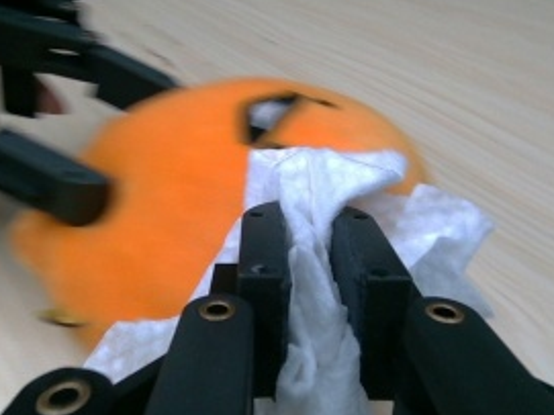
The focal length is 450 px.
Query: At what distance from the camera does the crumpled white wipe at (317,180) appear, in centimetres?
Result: The crumpled white wipe at (317,180) sits about 10.6 cm away.
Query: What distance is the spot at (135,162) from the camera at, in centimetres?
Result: The spot at (135,162) sits about 13.6 cm away.
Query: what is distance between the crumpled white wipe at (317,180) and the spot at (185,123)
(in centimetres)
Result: Looks like 5.8 cm.
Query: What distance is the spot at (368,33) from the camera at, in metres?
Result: 0.369 m from the camera.
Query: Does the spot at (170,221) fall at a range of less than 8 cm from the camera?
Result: no
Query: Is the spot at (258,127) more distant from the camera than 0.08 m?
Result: yes
